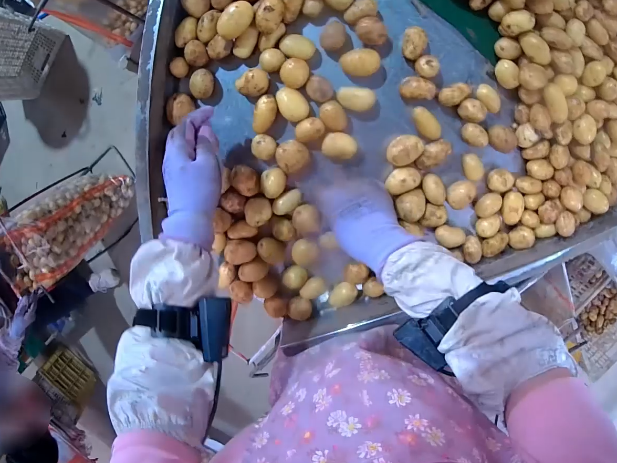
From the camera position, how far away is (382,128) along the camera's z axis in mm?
443

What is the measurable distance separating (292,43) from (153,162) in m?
0.249

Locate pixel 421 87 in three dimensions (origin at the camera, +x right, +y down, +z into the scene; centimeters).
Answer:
(14.7, -19.9, 38.9)

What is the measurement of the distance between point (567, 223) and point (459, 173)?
0.209 meters

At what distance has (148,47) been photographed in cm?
34.9

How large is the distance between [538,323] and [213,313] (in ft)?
1.109

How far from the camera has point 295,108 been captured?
0.414 metres

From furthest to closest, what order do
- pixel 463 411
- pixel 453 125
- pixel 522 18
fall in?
pixel 453 125 > pixel 522 18 > pixel 463 411

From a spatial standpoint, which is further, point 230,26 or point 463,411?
point 230,26

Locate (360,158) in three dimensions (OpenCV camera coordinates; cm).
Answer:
(7.4, -10.6, 45.8)

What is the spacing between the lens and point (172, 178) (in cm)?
33.5

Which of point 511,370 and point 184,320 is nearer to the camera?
point 511,370

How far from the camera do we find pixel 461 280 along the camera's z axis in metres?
0.311

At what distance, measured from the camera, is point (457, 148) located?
17.45 inches

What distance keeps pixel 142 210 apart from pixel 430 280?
1.300ft

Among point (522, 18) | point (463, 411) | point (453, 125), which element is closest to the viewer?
point (463, 411)

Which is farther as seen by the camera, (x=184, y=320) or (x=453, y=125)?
(x=453, y=125)

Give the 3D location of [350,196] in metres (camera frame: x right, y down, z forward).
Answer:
(0.052, -0.044, 0.396)

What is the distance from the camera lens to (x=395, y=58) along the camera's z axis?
0.403 metres

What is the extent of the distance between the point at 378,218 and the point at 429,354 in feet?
0.548

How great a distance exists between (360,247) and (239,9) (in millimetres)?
348

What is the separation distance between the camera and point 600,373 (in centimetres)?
81.3

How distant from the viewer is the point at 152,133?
397 mm
